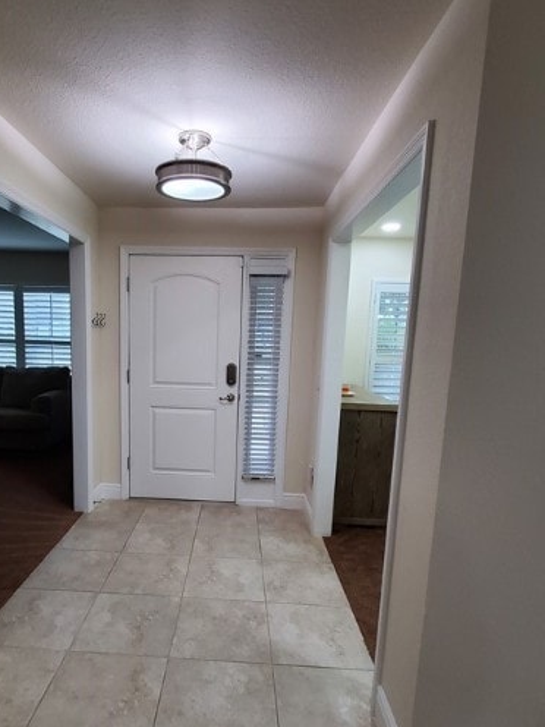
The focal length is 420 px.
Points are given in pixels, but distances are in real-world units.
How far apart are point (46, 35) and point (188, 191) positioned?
839mm

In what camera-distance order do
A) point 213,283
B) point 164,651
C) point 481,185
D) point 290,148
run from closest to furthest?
1. point 481,185
2. point 164,651
3. point 290,148
4. point 213,283

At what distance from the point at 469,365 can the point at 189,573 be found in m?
1.94

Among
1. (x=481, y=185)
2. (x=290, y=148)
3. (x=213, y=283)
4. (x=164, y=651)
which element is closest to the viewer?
(x=481, y=185)

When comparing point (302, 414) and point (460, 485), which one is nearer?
point (460, 485)

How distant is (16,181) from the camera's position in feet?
6.47

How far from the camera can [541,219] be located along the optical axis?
3.41 feet

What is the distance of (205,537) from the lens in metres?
2.76

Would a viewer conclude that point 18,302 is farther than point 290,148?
Yes

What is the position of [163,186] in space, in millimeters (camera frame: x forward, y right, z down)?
(2045, -544, -833)

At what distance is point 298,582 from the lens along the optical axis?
7.66ft

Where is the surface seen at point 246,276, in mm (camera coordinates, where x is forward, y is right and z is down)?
(3225, -226, -632)

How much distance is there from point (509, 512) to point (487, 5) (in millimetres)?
1204

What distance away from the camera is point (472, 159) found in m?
1.17

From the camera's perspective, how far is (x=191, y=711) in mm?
1414

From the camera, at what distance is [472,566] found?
1.13m

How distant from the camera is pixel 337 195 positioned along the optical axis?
2.76 meters

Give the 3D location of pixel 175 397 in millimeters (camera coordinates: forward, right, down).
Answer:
(3244, -796, 288)

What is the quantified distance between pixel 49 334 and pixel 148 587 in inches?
168

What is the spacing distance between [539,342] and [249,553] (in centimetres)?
215

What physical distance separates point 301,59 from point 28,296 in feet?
16.4

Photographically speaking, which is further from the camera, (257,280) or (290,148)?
(257,280)

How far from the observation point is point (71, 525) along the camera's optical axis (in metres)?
2.76
